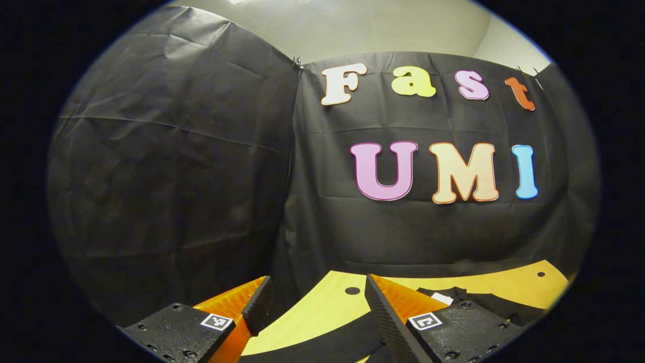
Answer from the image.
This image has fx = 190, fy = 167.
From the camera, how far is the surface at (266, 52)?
71.9 centimeters
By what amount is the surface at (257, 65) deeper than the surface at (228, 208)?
12.5 centimeters
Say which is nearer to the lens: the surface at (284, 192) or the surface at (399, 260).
the surface at (399, 260)
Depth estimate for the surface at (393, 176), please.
76.5 centimeters
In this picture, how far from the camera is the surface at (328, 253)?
87.7 centimeters
